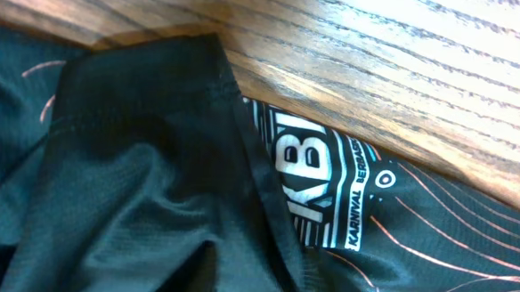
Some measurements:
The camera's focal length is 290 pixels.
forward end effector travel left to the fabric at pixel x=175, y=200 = 1.6 cm
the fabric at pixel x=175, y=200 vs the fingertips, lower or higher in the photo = higher
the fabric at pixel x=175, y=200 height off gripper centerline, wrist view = 1.1 cm up
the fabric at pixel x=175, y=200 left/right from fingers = 3.1 cm left
